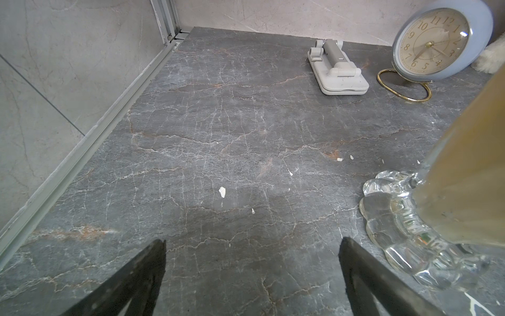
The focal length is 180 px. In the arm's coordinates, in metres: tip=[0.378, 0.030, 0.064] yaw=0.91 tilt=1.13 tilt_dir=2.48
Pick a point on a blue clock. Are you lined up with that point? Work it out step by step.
Blue clock: pixel (437, 40)
Spot straight below the gripper: (251, 265)
Gap right in the picture ~ 0.224 m
Gap up in the picture ~ 0.209 m
Picture right, in the arm's axes = (cos(yaw), sin(yaw)) = (cos(0.91), sin(0.91)) = (0.614, 0.790)
Picture up, in the arm's axes = (-sin(yaw), cos(yaw)) = (-0.790, 0.614)
Move = gap right * picture right + gap up * picture up = 0.224 * (0.614, 0.790) + 0.209 * (-0.790, 0.614) = (-0.028, 0.305) m
New position = tip + move = (0.378, 0.030) + (-0.028, 0.305) = (0.350, 0.335) m
Length of the move = sqrt((-0.028)**2 + 0.305**2) = 0.306 m
Lined up (within 0.02 m)? 0.306 >= 0.02, so no
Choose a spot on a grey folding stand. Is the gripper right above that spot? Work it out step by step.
Grey folding stand: pixel (337, 72)
Spot straight below the gripper: (251, 265)
Gap right in the picture ~ 0.120 m
Gap up in the picture ~ 0.214 m
Picture right, in the arm's axes = (cos(yaw), sin(yaw)) = (cos(0.91), sin(0.91)) = (0.614, 0.790)
Picture up, in the arm's axes = (-sin(yaw), cos(yaw)) = (-0.790, 0.614)
Move = gap right * picture right + gap up * picture up = 0.120 * (0.614, 0.790) + 0.214 * (-0.790, 0.614) = (-0.095, 0.226) m
New position = tip + move = (0.378, 0.030) + (-0.095, 0.226) = (0.283, 0.256) m
Length of the move = sqrt((-0.095)**2 + 0.226**2) = 0.245 m
Lined up (within 0.02 m)? 0.245 >= 0.02, so no
